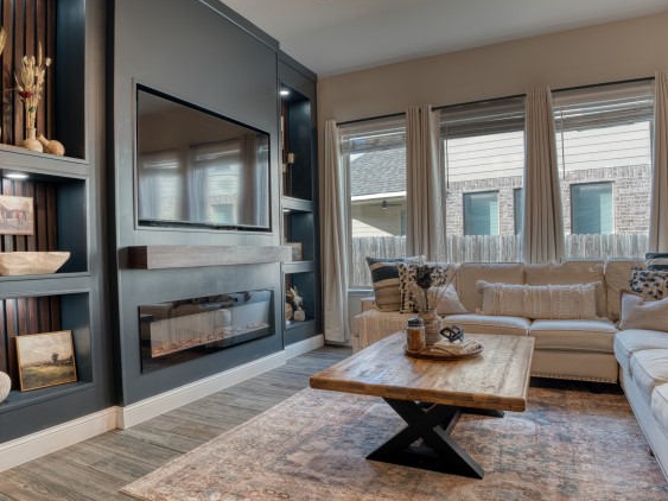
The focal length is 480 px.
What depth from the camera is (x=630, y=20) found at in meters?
4.18

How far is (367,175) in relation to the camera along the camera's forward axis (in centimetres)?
516

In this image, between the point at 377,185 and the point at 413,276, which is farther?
the point at 377,185

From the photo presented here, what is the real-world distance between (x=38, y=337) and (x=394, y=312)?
2625 mm

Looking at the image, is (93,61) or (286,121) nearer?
(93,61)

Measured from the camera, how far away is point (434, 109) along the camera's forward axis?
4797 millimetres

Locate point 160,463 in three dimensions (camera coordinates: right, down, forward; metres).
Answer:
(-0.85, 1.04, 2.28)

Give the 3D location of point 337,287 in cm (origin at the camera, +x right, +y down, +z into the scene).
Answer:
(3, 40, 507)

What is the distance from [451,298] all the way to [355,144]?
2.04m

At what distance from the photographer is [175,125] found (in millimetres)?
3215

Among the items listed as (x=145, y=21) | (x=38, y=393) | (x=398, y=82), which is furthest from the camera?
(x=398, y=82)

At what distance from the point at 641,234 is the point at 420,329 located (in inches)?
105

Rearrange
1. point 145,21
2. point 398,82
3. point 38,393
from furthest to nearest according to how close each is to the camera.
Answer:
1. point 398,82
2. point 145,21
3. point 38,393

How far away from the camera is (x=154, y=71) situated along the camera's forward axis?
3048mm

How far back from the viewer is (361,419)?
110 inches

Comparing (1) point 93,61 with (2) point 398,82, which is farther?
(2) point 398,82

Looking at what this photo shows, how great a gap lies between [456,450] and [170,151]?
2473mm

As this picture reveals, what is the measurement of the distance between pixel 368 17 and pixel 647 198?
108 inches

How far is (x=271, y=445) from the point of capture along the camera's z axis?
245cm

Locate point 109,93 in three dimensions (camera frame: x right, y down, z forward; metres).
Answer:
(-1.31, -0.91, 2.78)

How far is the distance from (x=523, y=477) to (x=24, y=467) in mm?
2332

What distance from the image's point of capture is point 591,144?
4.28m

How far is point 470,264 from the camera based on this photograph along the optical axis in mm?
4387
